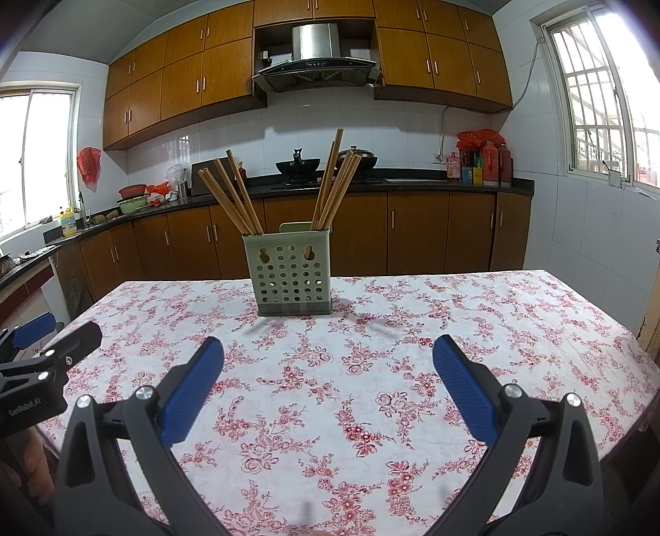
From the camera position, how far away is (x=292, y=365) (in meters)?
0.305

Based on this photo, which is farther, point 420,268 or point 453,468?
point 420,268

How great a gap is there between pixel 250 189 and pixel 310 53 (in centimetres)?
114.0

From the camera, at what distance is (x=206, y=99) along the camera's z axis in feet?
4.562

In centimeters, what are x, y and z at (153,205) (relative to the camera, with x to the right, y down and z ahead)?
(-154.5, -56.6, 179.6)

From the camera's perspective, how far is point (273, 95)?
1.713 metres

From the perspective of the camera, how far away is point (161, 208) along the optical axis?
1.548m

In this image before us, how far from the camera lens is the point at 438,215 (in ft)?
4.915

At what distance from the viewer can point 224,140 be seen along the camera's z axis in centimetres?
185.0

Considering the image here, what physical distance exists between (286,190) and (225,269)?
689mm

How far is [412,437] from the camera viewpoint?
0.194 m

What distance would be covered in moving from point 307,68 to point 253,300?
1602 millimetres

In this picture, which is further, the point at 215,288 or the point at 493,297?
the point at 215,288

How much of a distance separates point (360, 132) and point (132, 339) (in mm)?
2018

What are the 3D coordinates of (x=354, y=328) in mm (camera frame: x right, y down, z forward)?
(39, 90, 377)

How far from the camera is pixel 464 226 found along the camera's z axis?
1.512m

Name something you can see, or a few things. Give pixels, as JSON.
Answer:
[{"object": "floral worktop", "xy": [454, 330]}]

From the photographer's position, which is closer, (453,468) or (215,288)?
(453,468)
